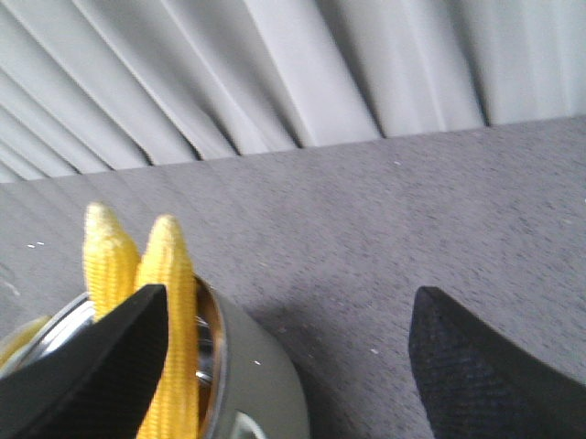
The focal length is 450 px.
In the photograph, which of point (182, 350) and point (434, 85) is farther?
point (434, 85)

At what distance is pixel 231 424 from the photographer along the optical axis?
261mm

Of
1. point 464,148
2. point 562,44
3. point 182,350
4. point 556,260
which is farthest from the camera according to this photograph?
point 464,148

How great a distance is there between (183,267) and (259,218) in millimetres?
281

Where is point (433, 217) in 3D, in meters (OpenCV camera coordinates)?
(0.144, 0.011, 0.467)

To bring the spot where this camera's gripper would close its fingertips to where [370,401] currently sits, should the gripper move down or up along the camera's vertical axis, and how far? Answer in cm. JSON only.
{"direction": "down", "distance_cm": 12.6}

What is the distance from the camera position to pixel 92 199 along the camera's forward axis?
87.7 cm

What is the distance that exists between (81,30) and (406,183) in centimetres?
49.6

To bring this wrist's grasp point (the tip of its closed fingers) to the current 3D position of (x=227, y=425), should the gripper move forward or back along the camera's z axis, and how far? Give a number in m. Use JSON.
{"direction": "forward", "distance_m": 0.139}

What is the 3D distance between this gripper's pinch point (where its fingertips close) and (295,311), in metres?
0.353

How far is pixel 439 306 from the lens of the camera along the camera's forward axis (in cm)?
10.4

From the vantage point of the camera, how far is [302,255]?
0.515 meters

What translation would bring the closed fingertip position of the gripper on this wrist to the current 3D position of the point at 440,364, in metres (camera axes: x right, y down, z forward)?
(0.032, 0.005, -0.019)

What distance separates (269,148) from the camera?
2.269 ft

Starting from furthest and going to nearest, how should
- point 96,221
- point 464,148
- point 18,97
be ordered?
1. point 18,97
2. point 464,148
3. point 96,221

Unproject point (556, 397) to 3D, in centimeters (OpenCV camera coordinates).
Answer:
(4.0, 2.9, 7.0)

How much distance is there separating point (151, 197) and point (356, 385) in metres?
0.518

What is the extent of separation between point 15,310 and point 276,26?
606 millimetres

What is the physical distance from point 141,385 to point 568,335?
33.5cm

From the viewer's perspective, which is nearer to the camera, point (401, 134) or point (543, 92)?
point (543, 92)

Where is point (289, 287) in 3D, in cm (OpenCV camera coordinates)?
(-0.3, 8.7, 49.1)

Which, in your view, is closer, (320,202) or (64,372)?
(64,372)

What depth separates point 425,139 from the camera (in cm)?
55.4

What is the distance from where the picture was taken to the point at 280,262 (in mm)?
524

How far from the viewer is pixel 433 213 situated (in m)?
0.470

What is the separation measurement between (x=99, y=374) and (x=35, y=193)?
3.668 feet

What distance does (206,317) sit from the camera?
12.81 inches
